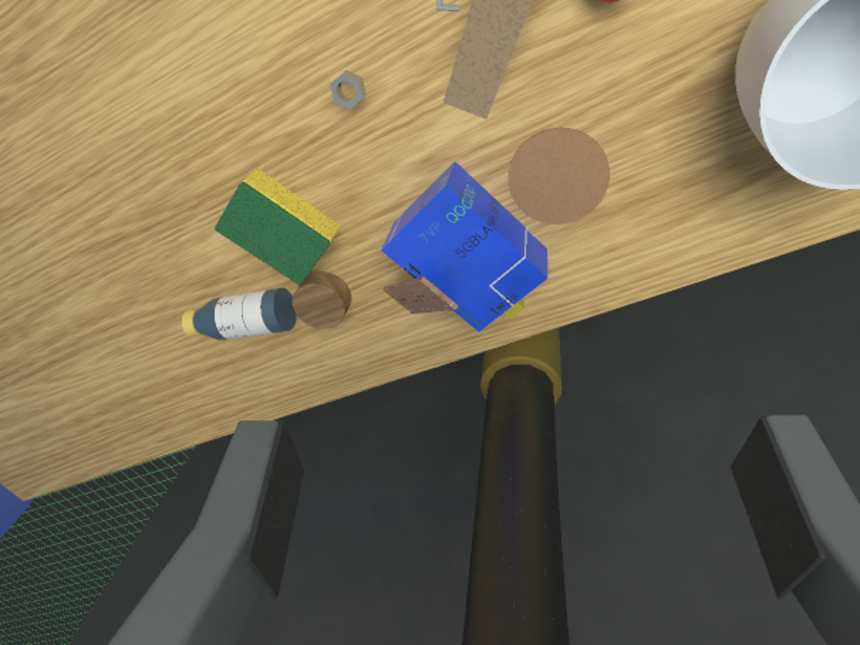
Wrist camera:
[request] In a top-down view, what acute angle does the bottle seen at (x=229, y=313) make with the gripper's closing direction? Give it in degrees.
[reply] 12°.
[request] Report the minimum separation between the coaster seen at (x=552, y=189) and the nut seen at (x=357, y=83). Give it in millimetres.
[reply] 139 millimetres.
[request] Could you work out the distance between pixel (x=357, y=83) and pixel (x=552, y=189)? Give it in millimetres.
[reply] 193 millimetres.
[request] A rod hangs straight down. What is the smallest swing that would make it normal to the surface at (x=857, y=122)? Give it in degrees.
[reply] 78°.
